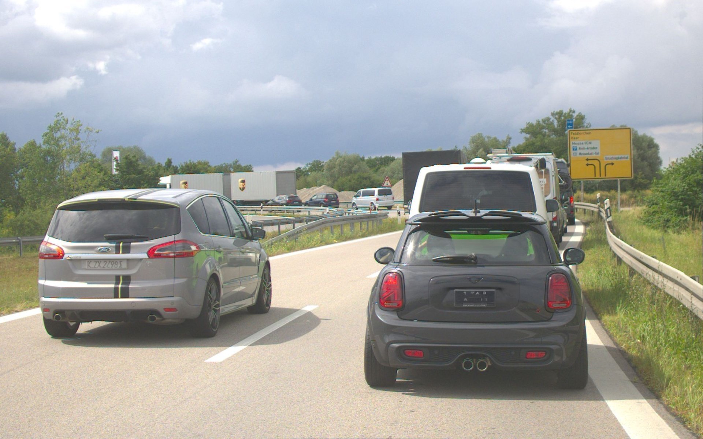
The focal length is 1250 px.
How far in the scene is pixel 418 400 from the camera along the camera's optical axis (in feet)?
31.1

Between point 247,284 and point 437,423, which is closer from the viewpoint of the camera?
point 437,423

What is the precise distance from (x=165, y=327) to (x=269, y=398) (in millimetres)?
3142

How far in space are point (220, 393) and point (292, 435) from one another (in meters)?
1.91

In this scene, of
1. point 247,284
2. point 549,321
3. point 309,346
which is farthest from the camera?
point 247,284

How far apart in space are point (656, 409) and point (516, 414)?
104cm

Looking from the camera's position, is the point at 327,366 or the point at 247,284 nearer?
the point at 327,366

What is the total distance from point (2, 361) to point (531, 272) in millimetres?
5359

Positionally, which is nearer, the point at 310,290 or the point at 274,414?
the point at 274,414

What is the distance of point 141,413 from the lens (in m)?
8.89

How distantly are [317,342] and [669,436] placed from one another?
18.4 ft

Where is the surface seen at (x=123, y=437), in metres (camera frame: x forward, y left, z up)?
(7.94, 1.43, -1.40)

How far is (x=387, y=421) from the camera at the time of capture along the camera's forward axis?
8.48m

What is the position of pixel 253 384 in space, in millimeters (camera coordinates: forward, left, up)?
(10312, 790, -1384)

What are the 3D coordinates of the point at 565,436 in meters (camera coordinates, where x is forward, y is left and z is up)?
(8.06, -1.39, -1.42)

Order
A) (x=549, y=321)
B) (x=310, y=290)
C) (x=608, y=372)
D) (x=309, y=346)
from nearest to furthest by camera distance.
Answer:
(x=549, y=321), (x=608, y=372), (x=309, y=346), (x=310, y=290)

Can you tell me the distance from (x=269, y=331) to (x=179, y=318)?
6.33 ft

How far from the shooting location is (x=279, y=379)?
34.3 ft

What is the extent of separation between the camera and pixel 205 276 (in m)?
12.8

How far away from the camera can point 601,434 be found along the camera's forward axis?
8.12 meters

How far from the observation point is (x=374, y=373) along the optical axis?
31.9 feet

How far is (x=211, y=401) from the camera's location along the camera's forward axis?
9368 mm

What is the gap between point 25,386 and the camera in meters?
10.2
